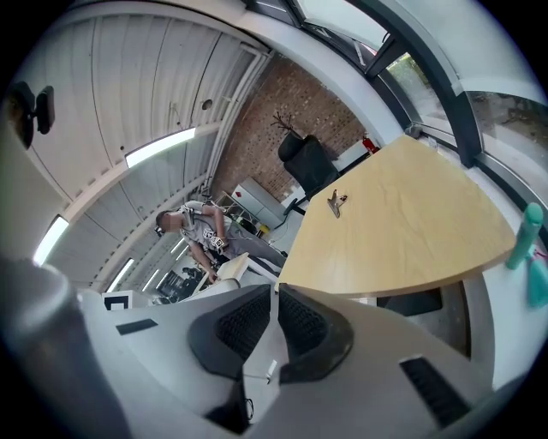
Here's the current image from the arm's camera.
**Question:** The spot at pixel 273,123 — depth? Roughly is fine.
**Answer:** 86 inches, roughly.

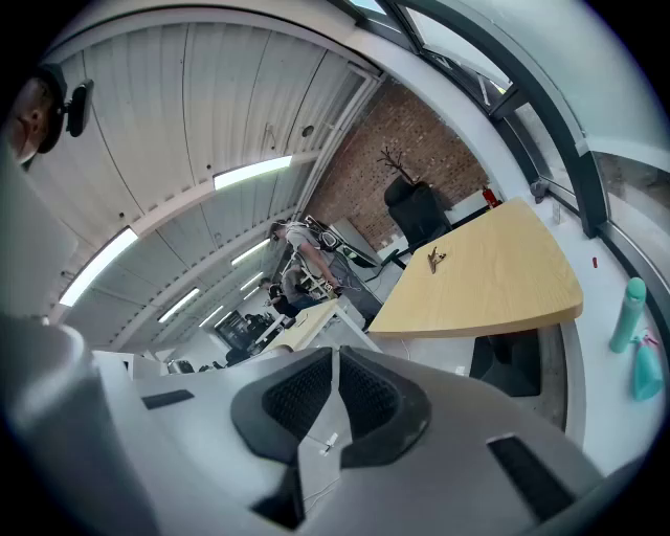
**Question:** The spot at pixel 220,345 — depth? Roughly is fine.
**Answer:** 169 inches, roughly.

